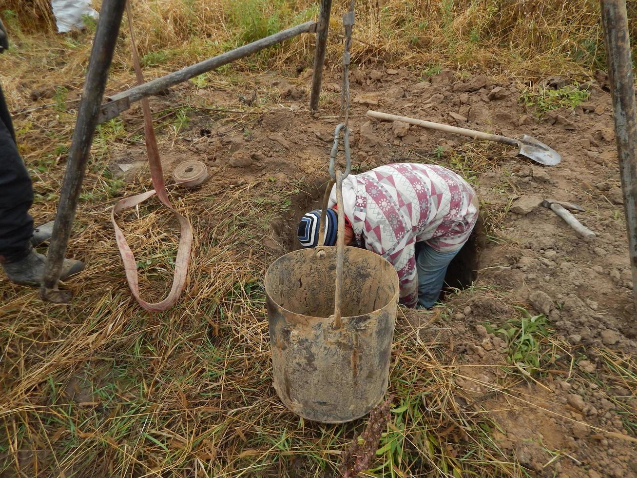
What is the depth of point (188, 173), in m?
2.803
